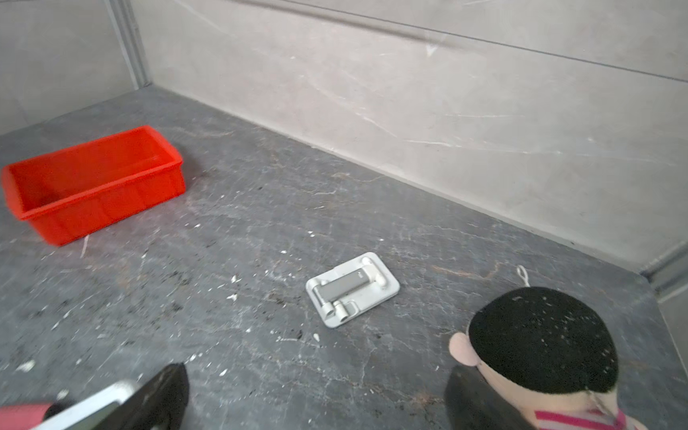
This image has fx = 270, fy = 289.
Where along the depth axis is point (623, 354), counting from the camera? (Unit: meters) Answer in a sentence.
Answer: From where the picture was taken, point (623, 354) is about 0.338 meters away.
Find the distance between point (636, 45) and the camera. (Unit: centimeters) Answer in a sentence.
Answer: The camera is separated from point (636, 45) by 35.6 centimeters.
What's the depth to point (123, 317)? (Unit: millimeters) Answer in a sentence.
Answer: Measured from the camera, point (123, 317) is 273 millimeters away.
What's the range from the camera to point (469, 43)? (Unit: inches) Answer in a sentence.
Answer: The distance from the camera to point (469, 43) is 16.2 inches.
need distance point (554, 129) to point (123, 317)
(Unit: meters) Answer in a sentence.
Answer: distance from point (554, 129) to point (123, 317) is roughly 0.617 meters
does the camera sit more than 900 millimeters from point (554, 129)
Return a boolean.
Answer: False
